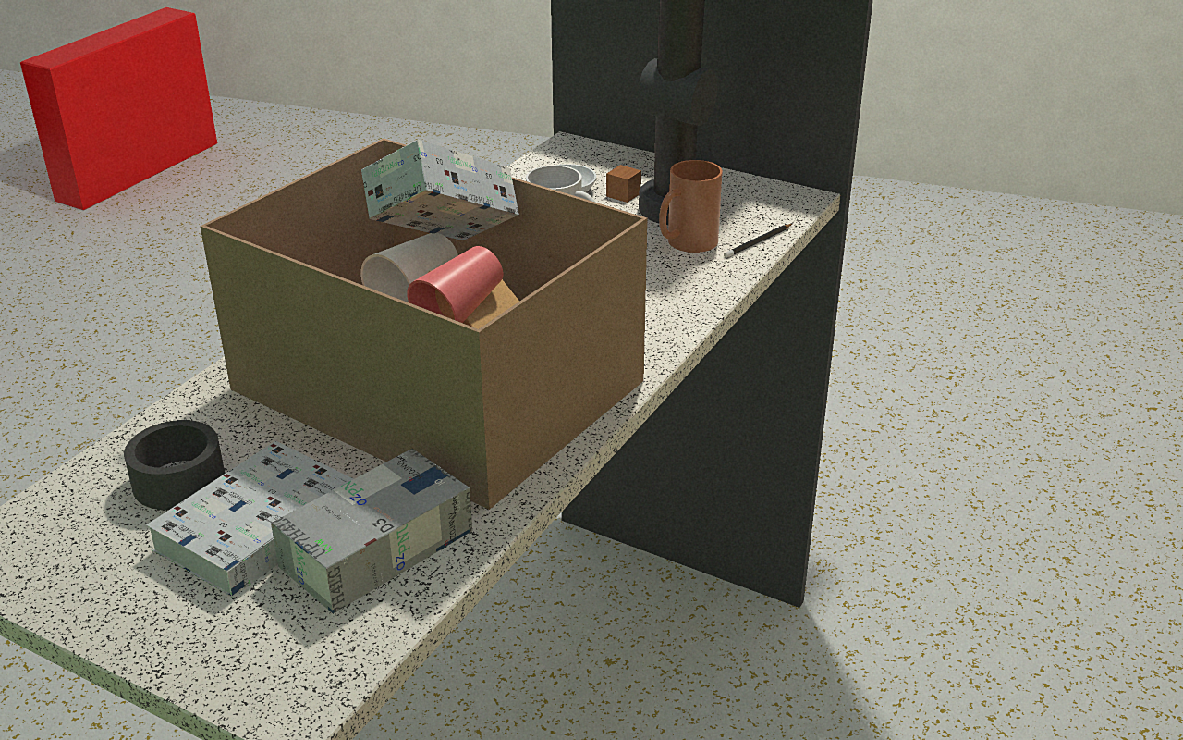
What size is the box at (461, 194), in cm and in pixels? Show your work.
Physical size ~ 18.4 cm
Edge pixels: (362, 172), (517, 207)
Apparent size = sqrt((517 - 362)**2 + (207 - 172)**2) = 159 px
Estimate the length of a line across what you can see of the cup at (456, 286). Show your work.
Physical size ~ 6.0 cm
Edge pixels: (443, 263), (471, 312)
Apparent size = sqrt((471 - 443)**2 + (312 - 263)**2) = 56 px
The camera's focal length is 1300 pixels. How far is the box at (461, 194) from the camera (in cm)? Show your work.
Distance from the camera = focal length * physical size / apparent size = 1300 * 18.4 / 159 = 150.4 cm
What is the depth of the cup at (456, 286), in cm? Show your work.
Distance from the camera = focal length * physical size / apparent size = 1300 * 6.0 / 56 = 139.3 cm
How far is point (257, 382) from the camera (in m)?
1.53
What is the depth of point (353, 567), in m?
1.24
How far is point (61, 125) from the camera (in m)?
3.79
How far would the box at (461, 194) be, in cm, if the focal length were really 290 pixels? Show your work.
Distance from the camera = focal length * physical size / apparent size = 290 * 18.4 / 159 = 33.6 cm
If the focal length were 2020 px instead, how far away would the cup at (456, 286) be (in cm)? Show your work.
Distance from the camera = focal length * physical size / apparent size = 2020 * 6.0 / 56 = 216.4 cm
